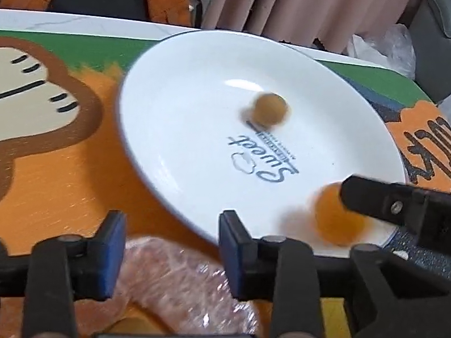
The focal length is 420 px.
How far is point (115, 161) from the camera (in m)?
0.27
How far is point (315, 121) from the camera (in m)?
0.32
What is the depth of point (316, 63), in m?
0.34
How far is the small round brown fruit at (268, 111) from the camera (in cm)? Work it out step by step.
True span ≈ 2.7 cm
Opposite edges: (262, 127), (276, 95)
Apparent span = sqrt((276 - 262)^2 + (127 - 95)^2) = 35 px
Depth = focal length * true span / apparent span = 420 * 2.7 / 35 = 32.4 cm
